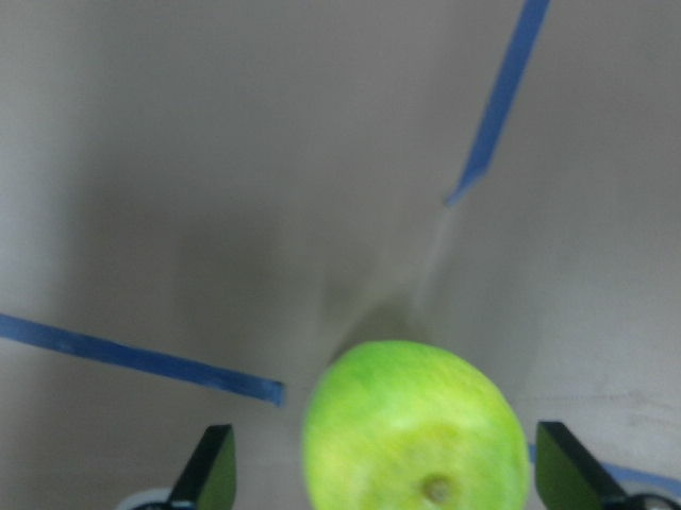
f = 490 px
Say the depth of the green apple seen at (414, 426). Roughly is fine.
16cm

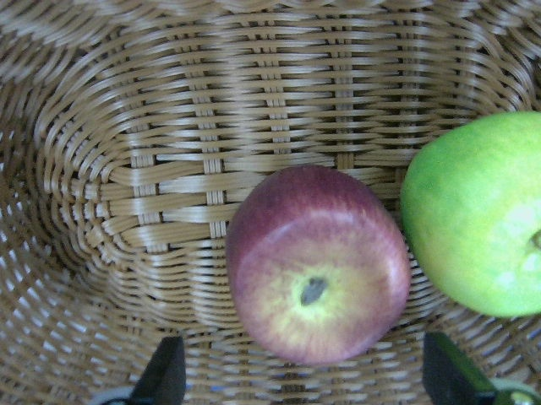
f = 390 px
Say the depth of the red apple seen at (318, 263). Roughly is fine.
14cm

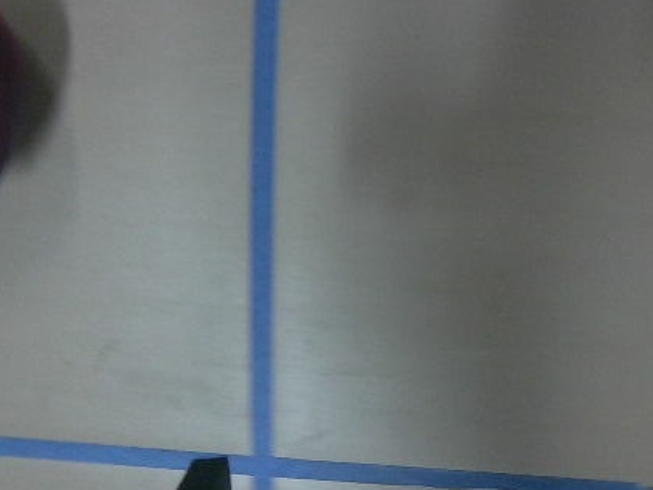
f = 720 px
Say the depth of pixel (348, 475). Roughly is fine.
34cm

